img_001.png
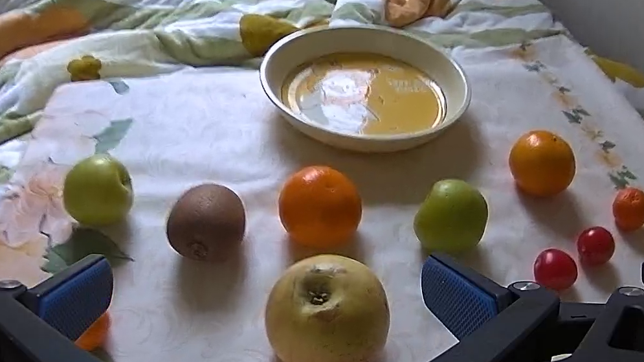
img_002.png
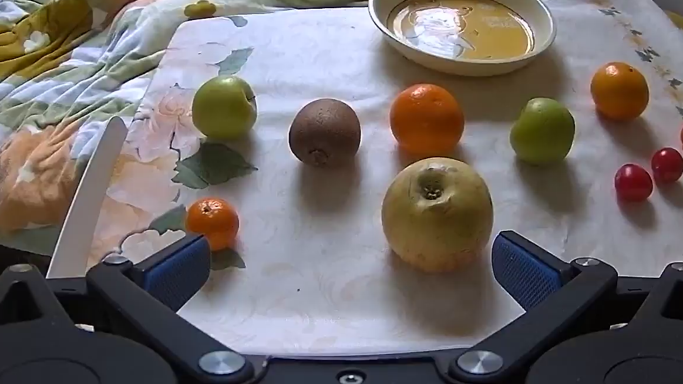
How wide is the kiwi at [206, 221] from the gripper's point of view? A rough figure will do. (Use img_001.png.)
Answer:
about 0.05 m
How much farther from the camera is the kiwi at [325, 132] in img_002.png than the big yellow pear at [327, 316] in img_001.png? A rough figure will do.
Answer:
0.08 m
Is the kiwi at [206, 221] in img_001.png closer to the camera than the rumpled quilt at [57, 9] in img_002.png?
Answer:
yes
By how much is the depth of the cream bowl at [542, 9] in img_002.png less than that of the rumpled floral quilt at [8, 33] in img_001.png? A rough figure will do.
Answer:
0.45 m
